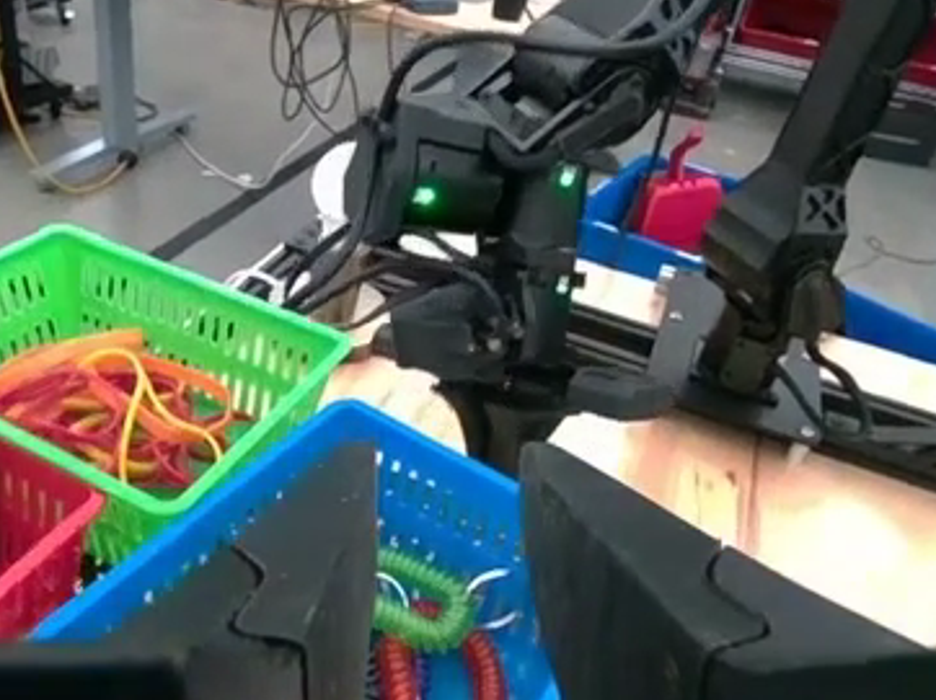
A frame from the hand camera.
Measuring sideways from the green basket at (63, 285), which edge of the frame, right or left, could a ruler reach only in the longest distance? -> right
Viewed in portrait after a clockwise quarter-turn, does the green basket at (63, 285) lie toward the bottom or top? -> top
